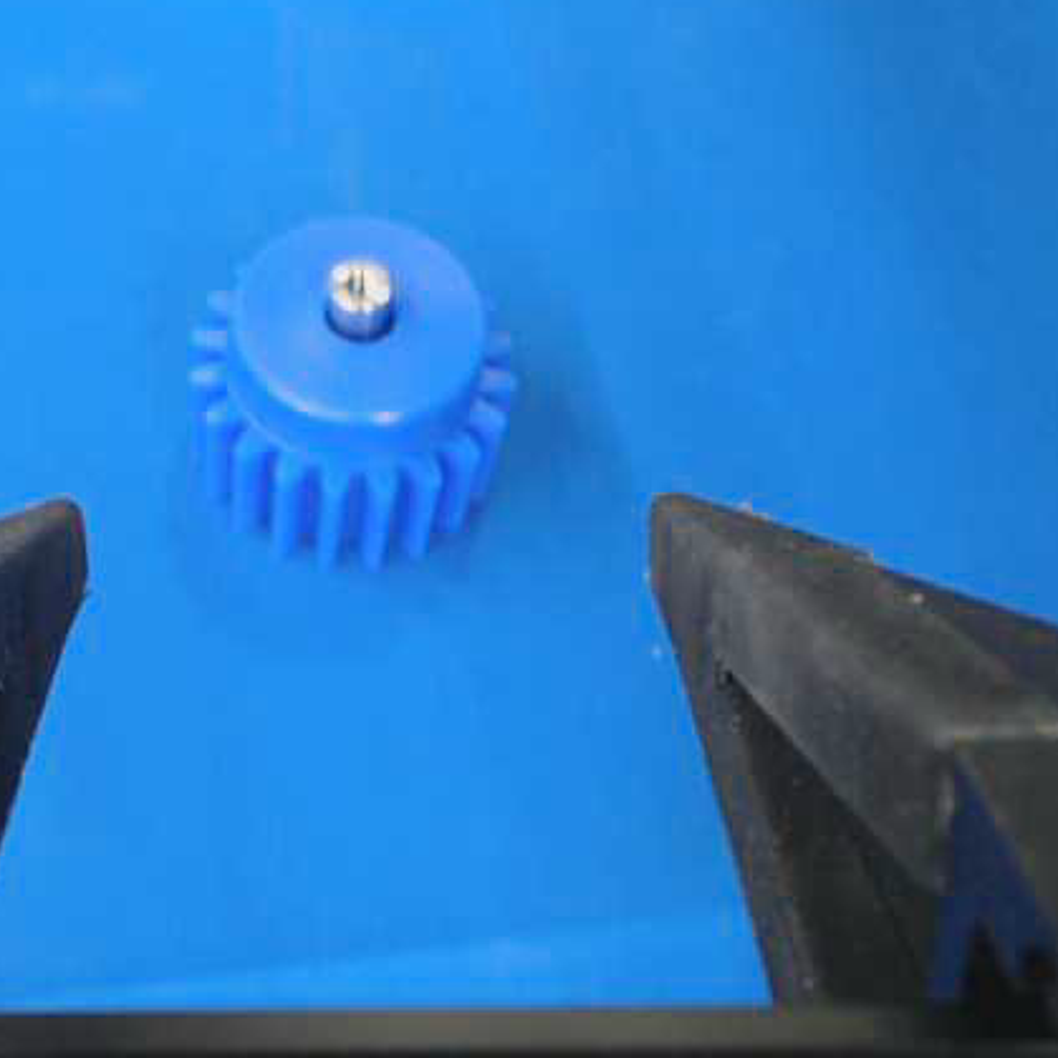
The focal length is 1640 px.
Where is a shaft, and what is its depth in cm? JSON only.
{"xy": [354, 296], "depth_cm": 30.7}
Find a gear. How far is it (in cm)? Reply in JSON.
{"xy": [349, 402], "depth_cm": 29.9}
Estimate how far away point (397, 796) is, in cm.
30.3
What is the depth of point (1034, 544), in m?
0.346
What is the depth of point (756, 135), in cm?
40.3
